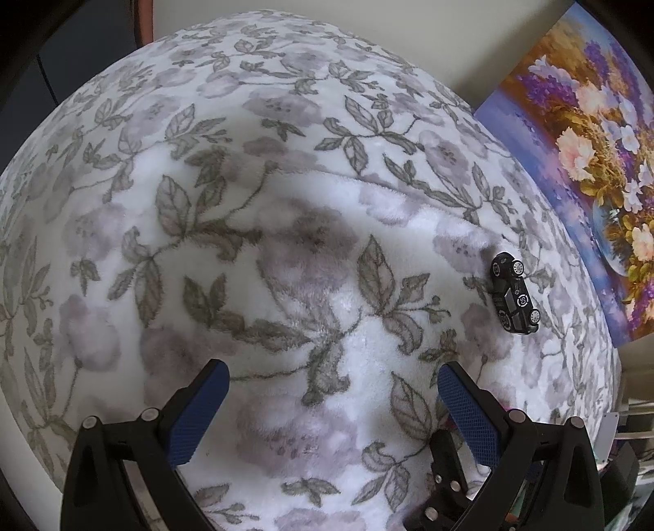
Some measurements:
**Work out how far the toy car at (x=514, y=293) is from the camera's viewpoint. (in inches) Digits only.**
6.3

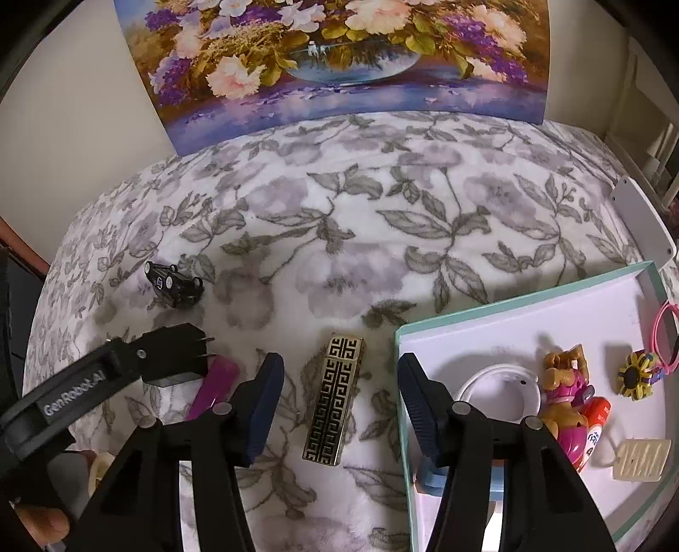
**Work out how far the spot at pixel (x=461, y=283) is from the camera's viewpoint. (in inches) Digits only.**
6.6

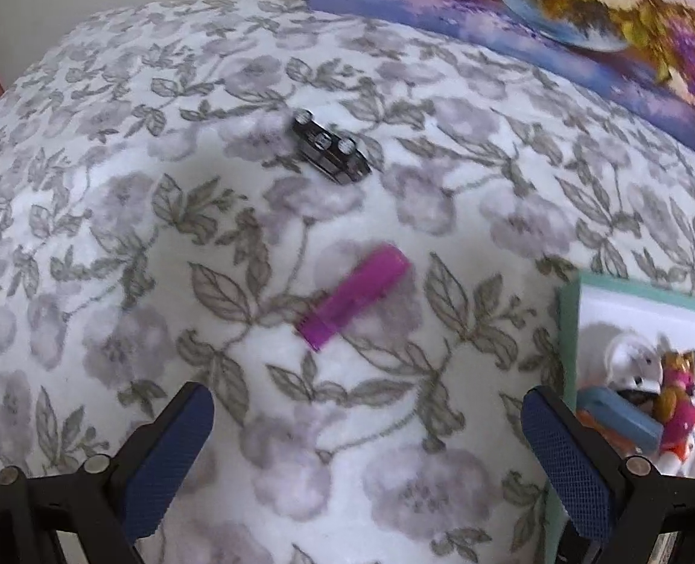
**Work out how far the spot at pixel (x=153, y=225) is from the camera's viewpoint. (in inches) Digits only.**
9.7

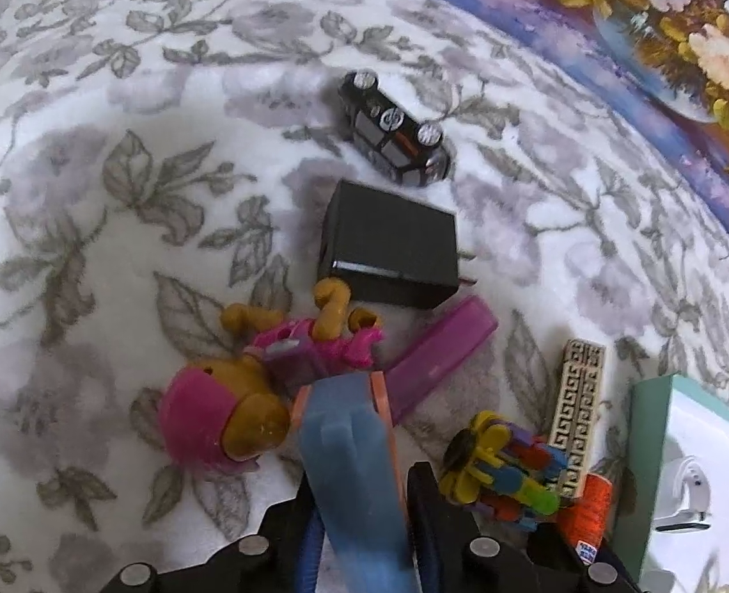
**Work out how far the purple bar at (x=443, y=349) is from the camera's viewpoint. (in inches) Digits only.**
6.0

